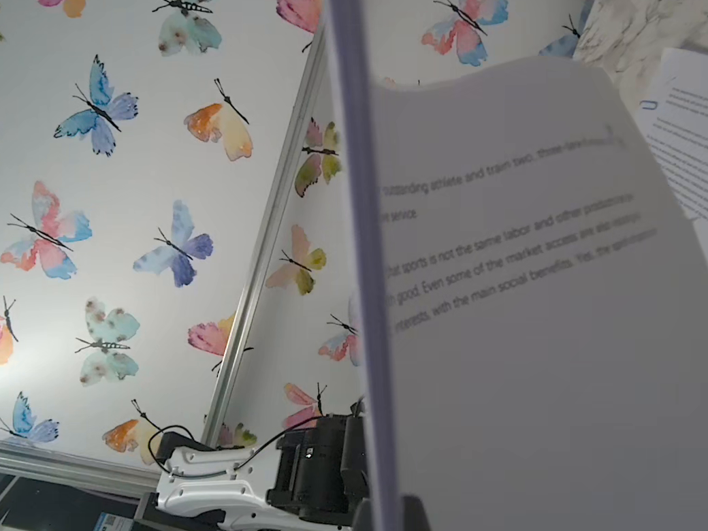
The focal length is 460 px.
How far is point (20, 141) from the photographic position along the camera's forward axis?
0.762 meters

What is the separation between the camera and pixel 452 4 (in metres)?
0.745

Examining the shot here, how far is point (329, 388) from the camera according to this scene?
0.898 m

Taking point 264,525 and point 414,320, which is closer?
point 414,320

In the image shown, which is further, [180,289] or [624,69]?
[180,289]

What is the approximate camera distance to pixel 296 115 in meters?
0.739

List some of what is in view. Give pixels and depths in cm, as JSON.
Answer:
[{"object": "blue paperclip", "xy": [649, 105], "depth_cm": 51.5}]

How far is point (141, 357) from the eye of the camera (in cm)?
84.5

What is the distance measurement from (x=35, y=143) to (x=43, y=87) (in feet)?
0.274

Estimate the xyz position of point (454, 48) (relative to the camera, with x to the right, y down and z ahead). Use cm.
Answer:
(17.2, -34.1, 76.5)

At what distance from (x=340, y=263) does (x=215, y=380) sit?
1.014 ft

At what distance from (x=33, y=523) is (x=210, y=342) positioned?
1.525ft

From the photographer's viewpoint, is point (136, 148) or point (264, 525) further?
point (136, 148)

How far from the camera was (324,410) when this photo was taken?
2.970 ft

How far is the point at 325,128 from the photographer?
78.6 cm

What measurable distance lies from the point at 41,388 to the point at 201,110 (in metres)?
0.533

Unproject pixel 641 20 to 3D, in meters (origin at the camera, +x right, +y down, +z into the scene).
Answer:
(0.377, -0.298, 0.577)

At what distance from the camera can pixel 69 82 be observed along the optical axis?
0.746 m
